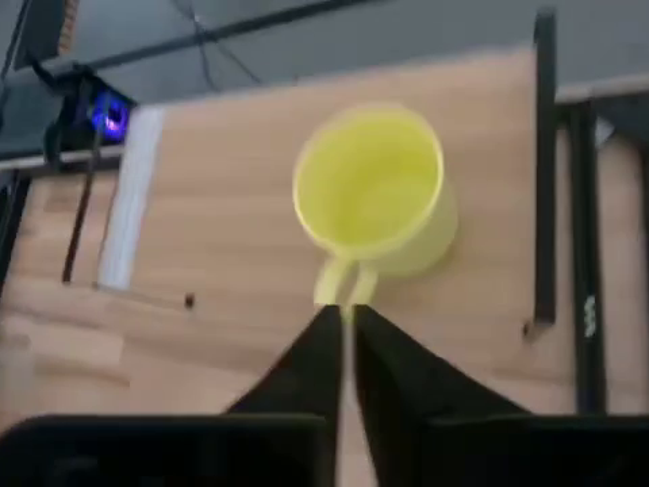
Where in the image do you see the yellow-green mug, and how far from the camera (in centimetres)? Write "missing" for anything that's not in the picture. -> column 373, row 192, 29.8 centimeters
